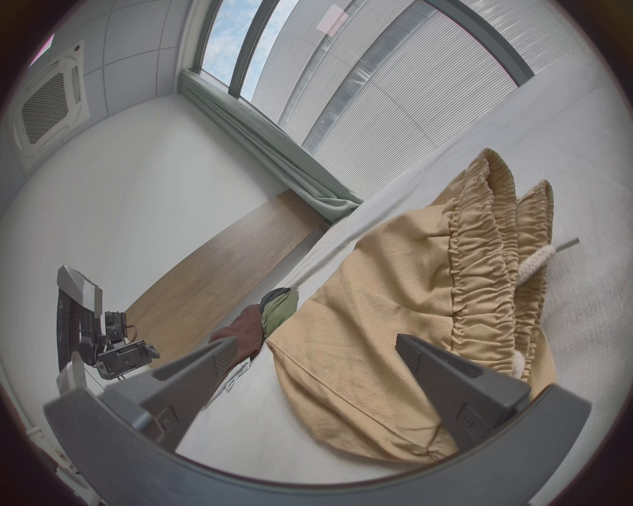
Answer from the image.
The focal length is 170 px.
<question>What's the depth of the point at (x=171, y=147) in this frame?</question>
<answer>I'd say 1.021 meters.</answer>
<question>The point at (x=216, y=113) is how far from the point at (x=263, y=162)?</question>
<answer>Roughly 0.785 meters.</answer>
<question>I want to know how far the point at (x=216, y=113) is from the camera.</question>
<answer>1.174 meters or so.</answer>
<question>between the point at (x=266, y=330) and the point at (x=270, y=186) which is further from camera</question>
<answer>The point at (x=270, y=186) is the farther one.</answer>
